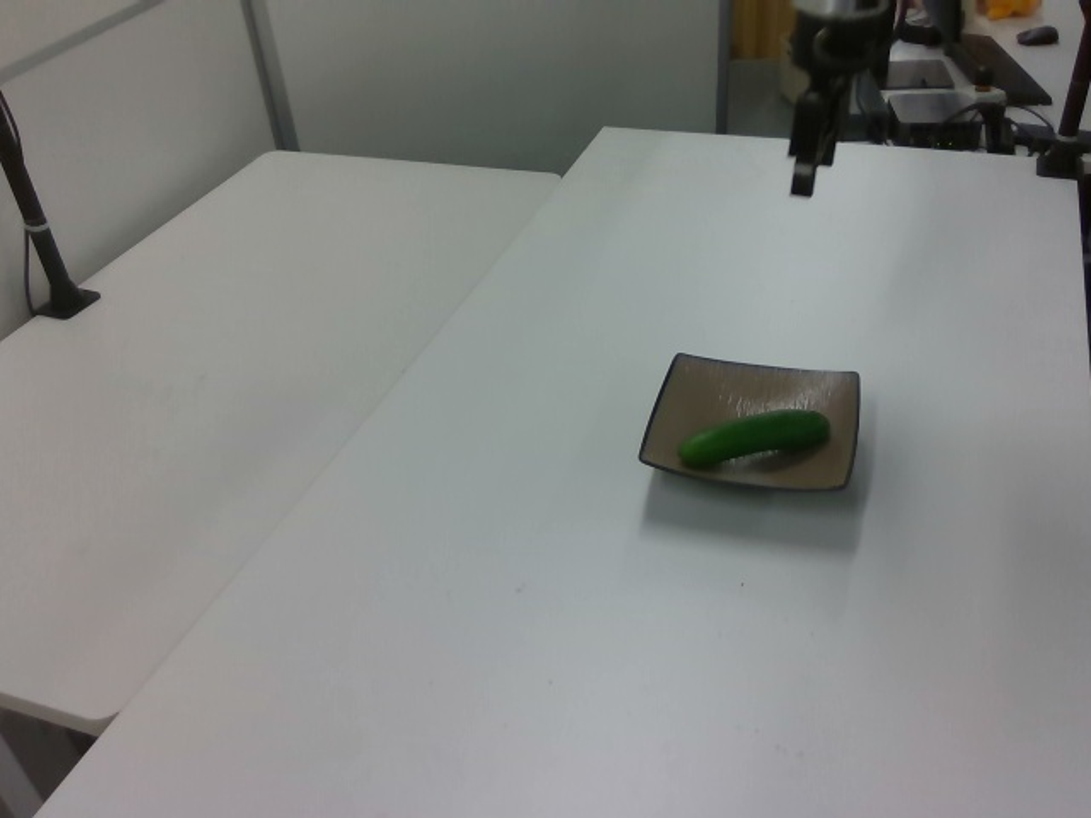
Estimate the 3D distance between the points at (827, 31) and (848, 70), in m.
0.041
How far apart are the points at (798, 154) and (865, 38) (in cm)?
11.7
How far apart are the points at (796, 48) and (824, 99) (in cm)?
6.5
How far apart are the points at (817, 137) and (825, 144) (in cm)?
12.5
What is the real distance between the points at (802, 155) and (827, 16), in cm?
12.5
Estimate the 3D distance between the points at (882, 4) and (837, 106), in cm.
9.7
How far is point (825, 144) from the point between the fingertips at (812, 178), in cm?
4.9
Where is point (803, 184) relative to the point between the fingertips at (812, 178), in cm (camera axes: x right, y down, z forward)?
-2.1, 1.8, -4.9
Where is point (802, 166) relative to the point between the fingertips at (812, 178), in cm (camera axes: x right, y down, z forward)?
-2.5, 0.2, -6.0
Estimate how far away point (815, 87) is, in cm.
97.7
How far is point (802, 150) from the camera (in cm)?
97.8
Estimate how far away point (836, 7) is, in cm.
92.8
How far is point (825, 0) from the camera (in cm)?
92.8
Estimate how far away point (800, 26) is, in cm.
96.7
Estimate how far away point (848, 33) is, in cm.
94.4
